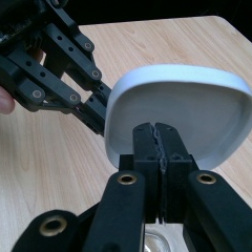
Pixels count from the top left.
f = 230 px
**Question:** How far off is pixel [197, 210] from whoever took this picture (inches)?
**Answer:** 2.4 inches

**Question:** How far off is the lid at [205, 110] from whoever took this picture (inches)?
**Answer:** 4.1 inches

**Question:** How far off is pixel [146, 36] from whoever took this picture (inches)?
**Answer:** 17.0 inches

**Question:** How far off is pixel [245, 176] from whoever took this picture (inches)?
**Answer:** 10.9 inches

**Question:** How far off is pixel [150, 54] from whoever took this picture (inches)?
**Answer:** 15.7 inches

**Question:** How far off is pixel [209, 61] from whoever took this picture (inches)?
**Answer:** 16.2 inches

